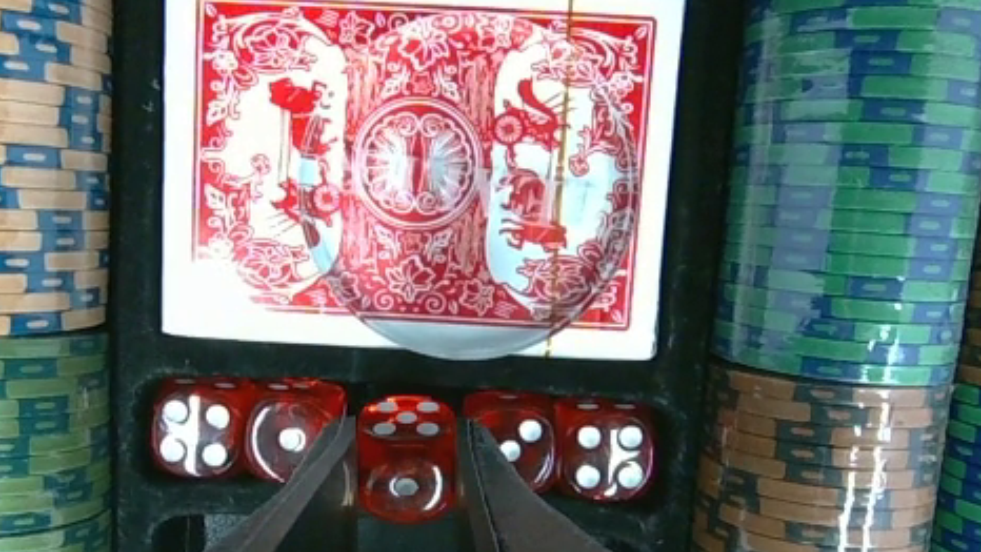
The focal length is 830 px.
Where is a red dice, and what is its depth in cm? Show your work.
Pixel: (607, 447)
Edges: (604, 401), (604, 500)
Size in pixels = 500 − 401 = 99 px
Real size ≈ 1.9 cm
Depth = focal length × real size ÷ size in pixels = 830 × 1.9 ÷ 99 = 15.9 cm
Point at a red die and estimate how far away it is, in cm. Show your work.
Pixel: (407, 432)
Edges: (407, 397), (407, 521)
Size in pixels = 521 − 397 = 124 px
Real size ≈ 2.1 cm
Depth = focal length × real size ÷ size in pixels = 830 × 2.1 ÷ 124 = 14.1 cm
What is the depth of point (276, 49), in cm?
14.3
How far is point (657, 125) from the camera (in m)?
0.144
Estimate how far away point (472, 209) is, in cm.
14.4
